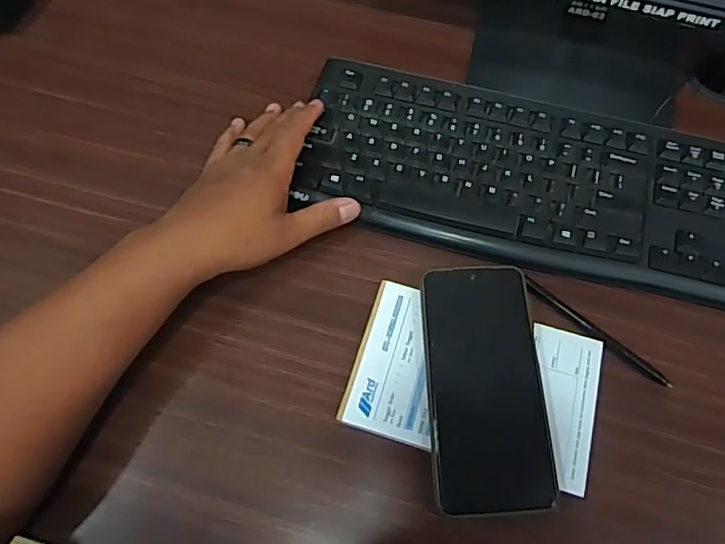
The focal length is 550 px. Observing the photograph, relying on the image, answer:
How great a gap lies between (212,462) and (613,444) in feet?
0.884

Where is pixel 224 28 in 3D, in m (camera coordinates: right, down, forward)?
(-0.133, -0.237, 0.537)

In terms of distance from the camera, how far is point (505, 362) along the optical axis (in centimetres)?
38.3

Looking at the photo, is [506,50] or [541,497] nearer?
[541,497]

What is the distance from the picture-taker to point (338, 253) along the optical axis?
43.8 centimetres

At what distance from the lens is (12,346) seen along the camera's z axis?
1.106 ft

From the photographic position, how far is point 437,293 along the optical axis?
400 millimetres

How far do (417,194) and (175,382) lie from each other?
8.82 inches

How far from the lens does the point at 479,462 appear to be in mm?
363

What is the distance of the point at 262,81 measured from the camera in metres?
0.507

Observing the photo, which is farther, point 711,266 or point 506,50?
point 506,50

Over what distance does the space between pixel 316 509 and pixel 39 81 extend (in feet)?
1.404

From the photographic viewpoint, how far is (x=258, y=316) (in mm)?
421

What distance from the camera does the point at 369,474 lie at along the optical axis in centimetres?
37.3

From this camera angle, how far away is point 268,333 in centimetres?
41.6

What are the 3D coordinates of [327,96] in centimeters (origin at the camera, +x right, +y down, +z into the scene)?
(-3.0, -15.2, 47.4)

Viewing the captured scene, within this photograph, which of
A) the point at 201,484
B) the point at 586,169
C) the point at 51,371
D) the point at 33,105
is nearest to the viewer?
the point at 51,371

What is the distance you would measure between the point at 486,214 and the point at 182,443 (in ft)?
0.889

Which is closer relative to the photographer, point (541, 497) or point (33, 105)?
point (541, 497)

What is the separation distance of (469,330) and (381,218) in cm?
11.1

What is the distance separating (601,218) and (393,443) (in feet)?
0.755

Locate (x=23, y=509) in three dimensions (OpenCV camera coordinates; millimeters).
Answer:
(-200, 140, 358)

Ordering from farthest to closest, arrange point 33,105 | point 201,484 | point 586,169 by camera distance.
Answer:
point 33,105 > point 586,169 > point 201,484
